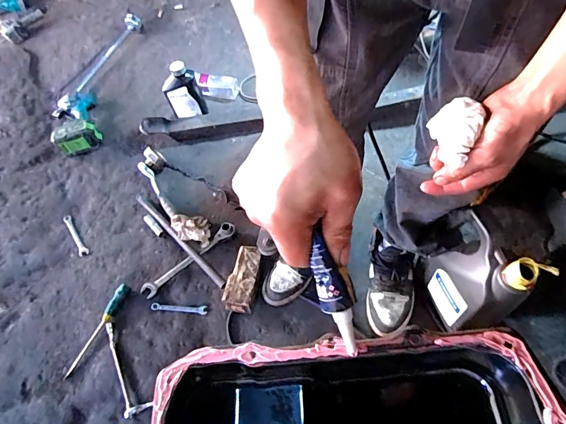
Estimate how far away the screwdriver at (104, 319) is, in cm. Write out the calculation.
Edges: (126, 284), (65, 379)
Physical size across the view ≈ 27.3 cm
Size in the image = √((126 - 65)² + (379 - 284)²) = 113 px
Focal length ≈ 380 px
Distance = focal length × physical size / size in the image = 380 × 27.3 / 113 = 91.8 cm
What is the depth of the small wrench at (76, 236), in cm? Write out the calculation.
Edges: (64, 216), (86, 256)
Physical size across the view ≈ 12.9 cm
Size in the image = √((86 - 64)² + (256 - 216)²) = 46 px
Distance = focal length × physical size / size in the image = 380 × 12.9 / 46 = 106.6 cm
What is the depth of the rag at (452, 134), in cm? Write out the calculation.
Edges: (477, 101), (444, 166)
Physical size across the view ≈ 8.2 cm
Size in the image = √((477 - 444)² + (166 - 101)²) = 73 px
Distance = focal length × physical size / size in the image = 380 × 8.2 / 73 = 42.7 cm
